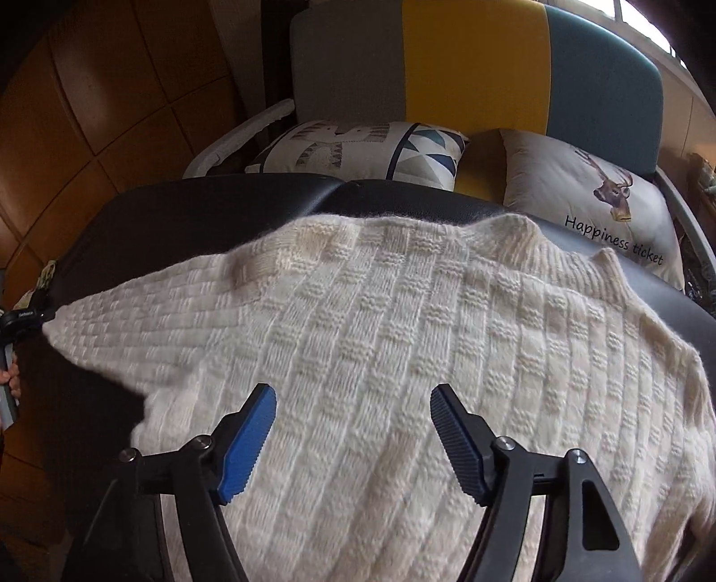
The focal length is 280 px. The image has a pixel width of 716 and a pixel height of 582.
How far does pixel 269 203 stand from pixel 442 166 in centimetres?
37.1

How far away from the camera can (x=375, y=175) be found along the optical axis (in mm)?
487

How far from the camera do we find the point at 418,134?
1.557 ft

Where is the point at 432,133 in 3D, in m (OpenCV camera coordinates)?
(0.172, -0.383, 0.483)

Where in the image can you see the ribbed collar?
(577, 258)

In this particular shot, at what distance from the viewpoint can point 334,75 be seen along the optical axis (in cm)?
58.4

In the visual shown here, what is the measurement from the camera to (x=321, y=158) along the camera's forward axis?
1.687 feet

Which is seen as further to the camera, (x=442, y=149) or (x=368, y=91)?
(x=368, y=91)

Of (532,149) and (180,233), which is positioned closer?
(180,233)

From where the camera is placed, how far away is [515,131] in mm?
451

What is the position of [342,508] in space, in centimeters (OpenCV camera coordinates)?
(-0.5, 8.9, 10.2)

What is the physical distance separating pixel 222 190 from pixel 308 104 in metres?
0.63

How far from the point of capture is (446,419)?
0.09 metres

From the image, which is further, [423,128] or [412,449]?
[423,128]

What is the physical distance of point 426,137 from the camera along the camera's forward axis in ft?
1.55

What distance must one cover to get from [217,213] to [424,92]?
634 mm

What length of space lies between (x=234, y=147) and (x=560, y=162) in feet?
2.54

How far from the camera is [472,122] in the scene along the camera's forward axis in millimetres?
540
